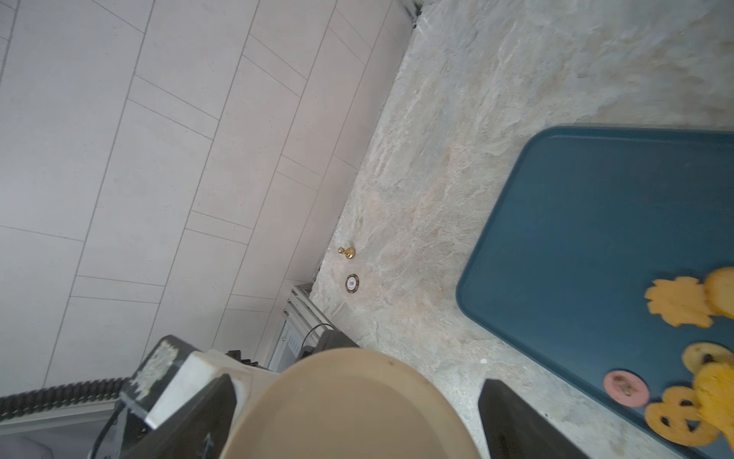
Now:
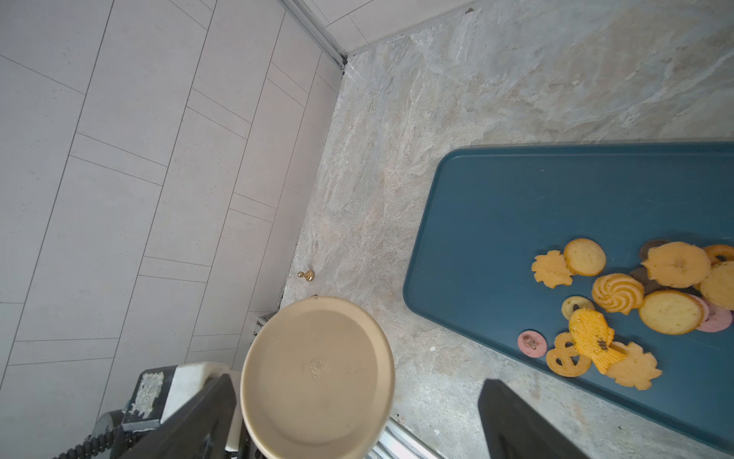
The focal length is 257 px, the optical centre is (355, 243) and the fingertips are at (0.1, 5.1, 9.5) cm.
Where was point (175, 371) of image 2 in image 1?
[188, 356]
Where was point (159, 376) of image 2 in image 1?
[173, 352]
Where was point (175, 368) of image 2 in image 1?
[190, 353]
